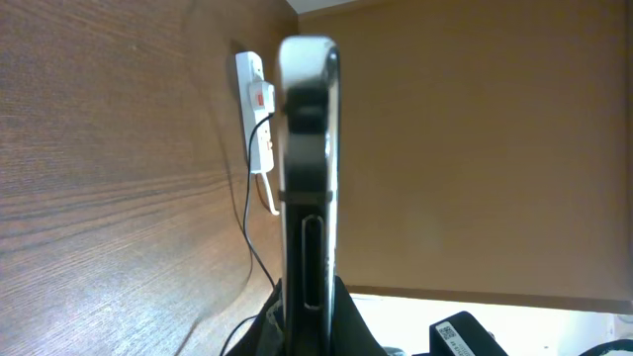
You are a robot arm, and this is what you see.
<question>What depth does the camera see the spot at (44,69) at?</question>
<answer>0.247 m</answer>
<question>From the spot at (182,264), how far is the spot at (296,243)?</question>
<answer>0.364 m</answer>
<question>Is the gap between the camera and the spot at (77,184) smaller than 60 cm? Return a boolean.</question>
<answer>true</answer>
